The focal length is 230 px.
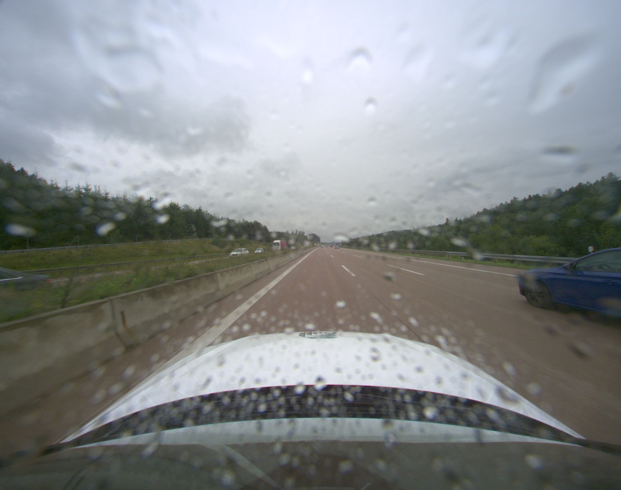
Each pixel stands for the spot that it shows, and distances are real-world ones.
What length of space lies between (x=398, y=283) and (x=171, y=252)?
4354 centimetres

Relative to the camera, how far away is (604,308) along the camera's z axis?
4200 millimetres

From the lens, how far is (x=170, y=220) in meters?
62.9

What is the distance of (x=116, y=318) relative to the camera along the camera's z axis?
344cm

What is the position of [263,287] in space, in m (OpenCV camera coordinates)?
(-1.87, 1.59, 8.48)

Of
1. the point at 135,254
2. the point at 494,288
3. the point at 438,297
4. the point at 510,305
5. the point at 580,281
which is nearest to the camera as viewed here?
the point at 580,281

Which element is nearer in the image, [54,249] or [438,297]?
[438,297]

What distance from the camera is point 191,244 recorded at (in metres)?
52.8

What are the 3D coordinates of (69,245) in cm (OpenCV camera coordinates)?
(-3573, 29, 3387)

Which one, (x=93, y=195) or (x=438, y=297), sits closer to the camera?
(x=438, y=297)

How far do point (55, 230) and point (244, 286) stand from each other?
40.7 meters

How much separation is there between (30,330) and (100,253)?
118 feet

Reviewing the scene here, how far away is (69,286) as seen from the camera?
381cm

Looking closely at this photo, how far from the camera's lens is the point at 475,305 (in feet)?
18.6

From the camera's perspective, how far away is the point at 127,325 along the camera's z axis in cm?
361

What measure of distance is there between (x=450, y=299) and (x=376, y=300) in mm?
2042

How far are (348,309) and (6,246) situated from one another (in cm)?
4284

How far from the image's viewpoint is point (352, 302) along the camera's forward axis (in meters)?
6.05

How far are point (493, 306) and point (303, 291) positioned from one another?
16.8ft

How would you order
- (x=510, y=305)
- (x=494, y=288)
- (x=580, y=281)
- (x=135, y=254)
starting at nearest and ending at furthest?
(x=580, y=281), (x=510, y=305), (x=494, y=288), (x=135, y=254)

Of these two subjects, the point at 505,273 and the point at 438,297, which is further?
the point at 505,273

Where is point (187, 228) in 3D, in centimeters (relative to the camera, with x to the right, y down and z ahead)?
(-4137, -493, 7576)

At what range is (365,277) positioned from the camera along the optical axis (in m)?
10.8
